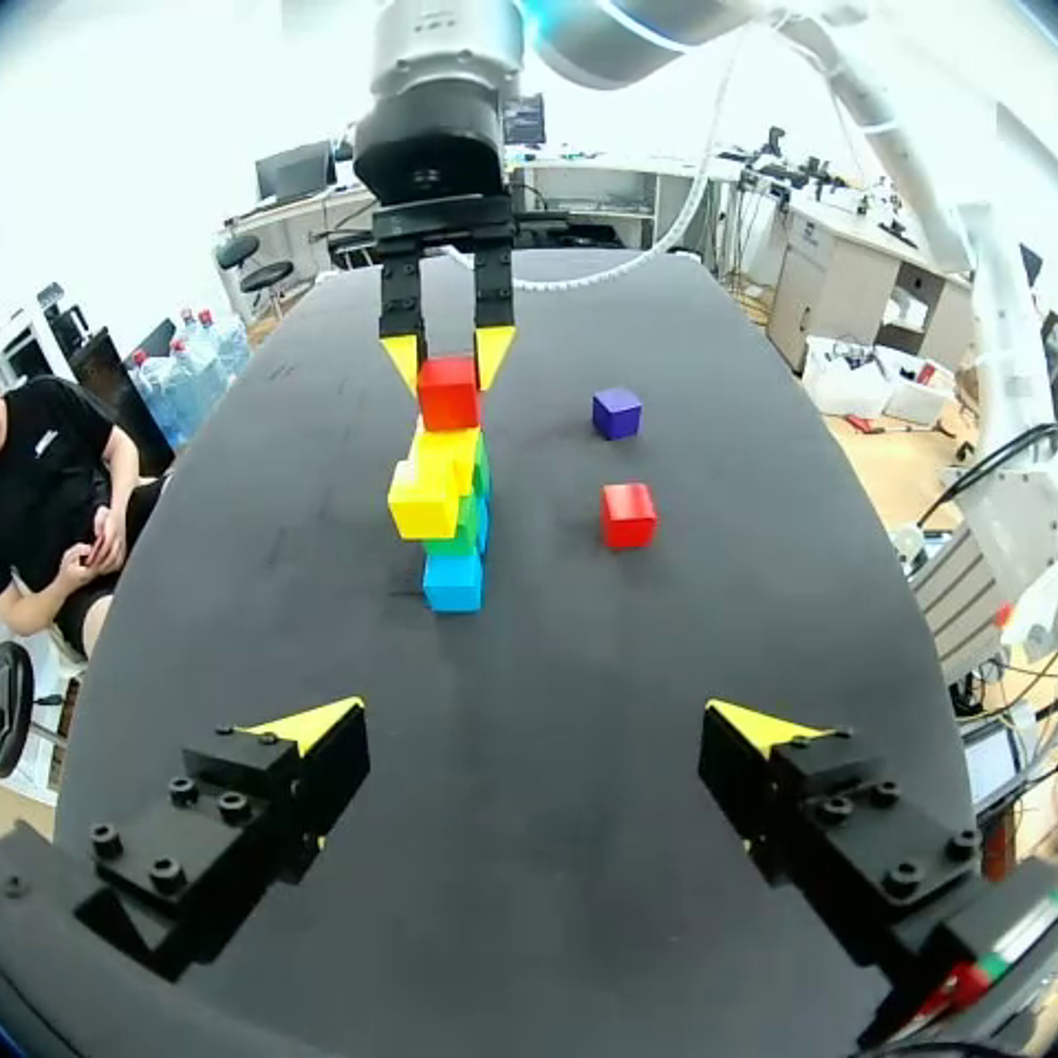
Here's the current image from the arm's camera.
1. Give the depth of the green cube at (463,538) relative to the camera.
Roughly 0.263 meters.
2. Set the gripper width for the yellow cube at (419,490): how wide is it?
Roughly 0.035 meters.
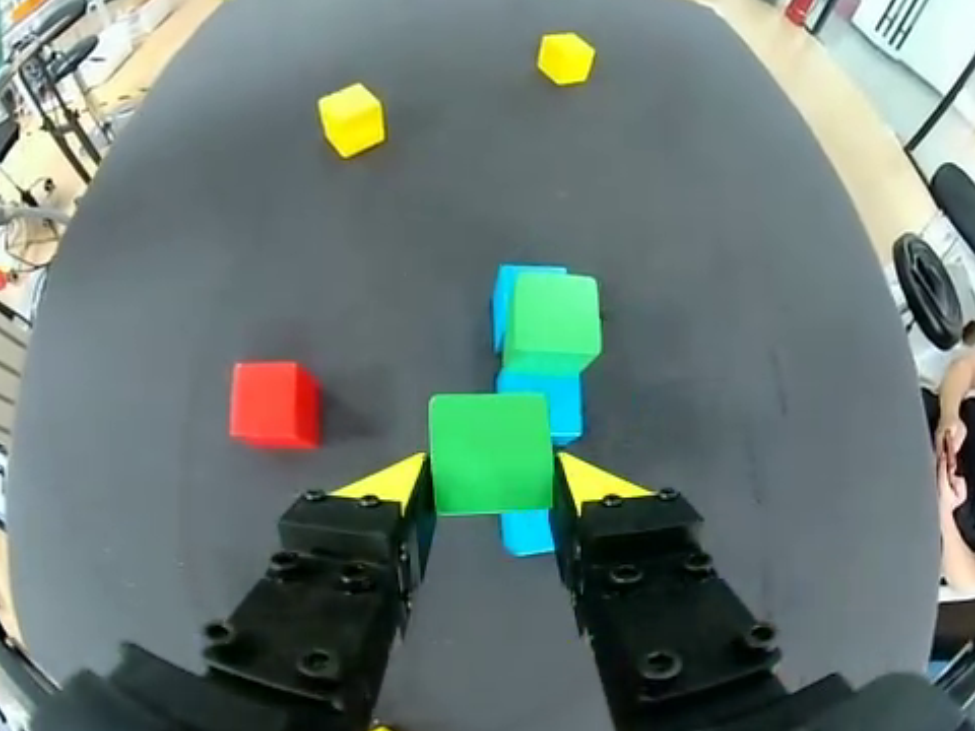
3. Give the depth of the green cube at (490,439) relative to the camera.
Roughly 0.096 meters.
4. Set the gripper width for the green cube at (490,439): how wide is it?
Roughly 0.028 meters.
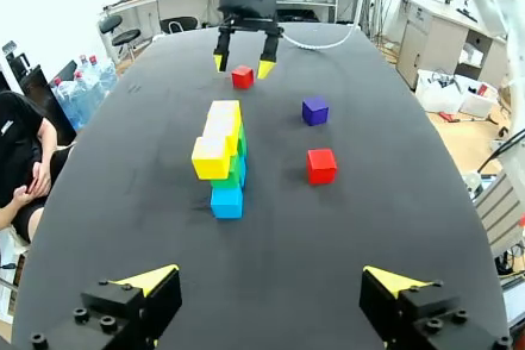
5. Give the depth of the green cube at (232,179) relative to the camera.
Roughly 0.263 meters.
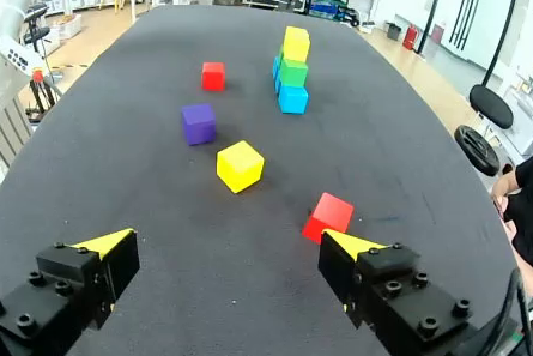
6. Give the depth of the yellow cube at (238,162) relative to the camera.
Roughly 0.217 meters.
